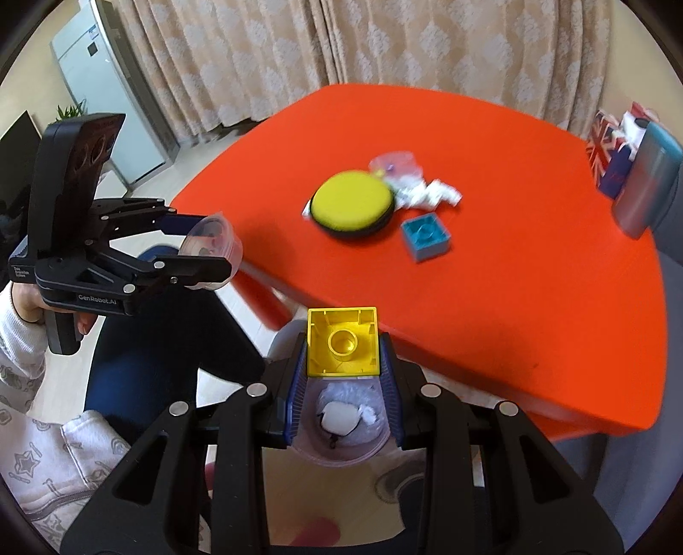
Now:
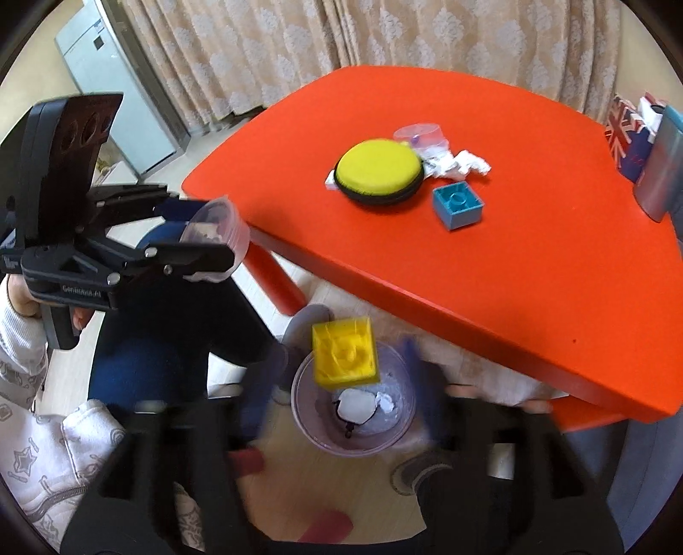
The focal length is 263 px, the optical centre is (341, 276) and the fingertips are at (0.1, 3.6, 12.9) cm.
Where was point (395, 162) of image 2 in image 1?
[366, 196]
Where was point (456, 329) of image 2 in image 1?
[423, 356]
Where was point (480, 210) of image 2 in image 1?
[447, 241]
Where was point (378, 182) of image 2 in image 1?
[349, 216]
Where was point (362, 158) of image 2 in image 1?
[335, 192]
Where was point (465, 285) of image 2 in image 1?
[430, 314]
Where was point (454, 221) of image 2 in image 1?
[419, 254]
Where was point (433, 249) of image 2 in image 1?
[401, 280]
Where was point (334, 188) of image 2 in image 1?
[310, 220]
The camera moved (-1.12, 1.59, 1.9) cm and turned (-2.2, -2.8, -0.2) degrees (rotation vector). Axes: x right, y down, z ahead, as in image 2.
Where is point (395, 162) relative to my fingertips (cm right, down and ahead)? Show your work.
In image 1: (366, 196)
Lens distortion: too large to triangulate
Depth by eye ≈ 20.4 cm
Right of the camera ≈ 4.5 cm
Down from the camera ≈ -9.7 cm
Offset = (right, down, depth) - fingertips = (4.5, -9.7, 20.4) - (0.1, 3.6, 12.9) = (4.4, -13.3, 7.5) cm
Would the fingertips close on that exact spot? no
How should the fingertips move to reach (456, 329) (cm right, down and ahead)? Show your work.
In image 1: (423, 356)
Lens distortion: too large to triangulate
Depth by eye ≈ 17.2 cm
Right of the camera ≈ 8.1 cm
Down from the camera ≈ 3.8 cm
Offset = (right, down, depth) - fingertips = (8.1, 3.8, 17.2) - (0.1, 3.6, 12.9) = (8.0, 0.2, 4.3) cm
Would the fingertips close on that exact spot? no
